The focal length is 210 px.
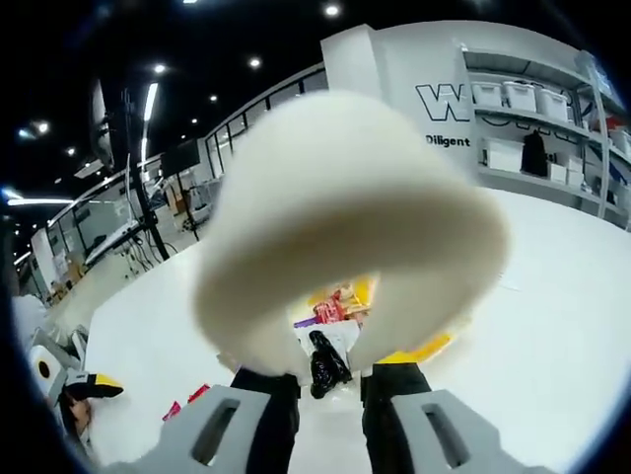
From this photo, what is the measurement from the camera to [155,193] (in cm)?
311.7

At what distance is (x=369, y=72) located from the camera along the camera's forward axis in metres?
1.687

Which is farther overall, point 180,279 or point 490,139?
point 490,139

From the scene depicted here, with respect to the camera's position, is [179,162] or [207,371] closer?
[207,371]

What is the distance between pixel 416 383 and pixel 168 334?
12.85 inches

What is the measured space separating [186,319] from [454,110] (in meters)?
2.617

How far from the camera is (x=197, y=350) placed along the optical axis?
20.1cm

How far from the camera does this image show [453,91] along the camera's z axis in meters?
1.464

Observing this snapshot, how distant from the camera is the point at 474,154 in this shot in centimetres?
132.6

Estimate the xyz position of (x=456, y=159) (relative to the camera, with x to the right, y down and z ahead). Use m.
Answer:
(1.461, -0.967, 1.843)

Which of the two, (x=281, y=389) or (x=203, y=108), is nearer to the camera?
(x=281, y=389)

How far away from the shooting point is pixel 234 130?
4.325 metres

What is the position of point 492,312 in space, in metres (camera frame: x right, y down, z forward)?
(0.195, 0.078, 0.177)

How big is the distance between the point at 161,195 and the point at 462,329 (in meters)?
4.883

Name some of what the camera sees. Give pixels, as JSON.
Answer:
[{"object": "red packet", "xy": [175, 408]}, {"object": "container", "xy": [426, 348]}]

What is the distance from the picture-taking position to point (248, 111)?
12.422ft

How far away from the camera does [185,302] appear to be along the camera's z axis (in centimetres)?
29.2

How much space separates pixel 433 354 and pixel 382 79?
8.390 feet
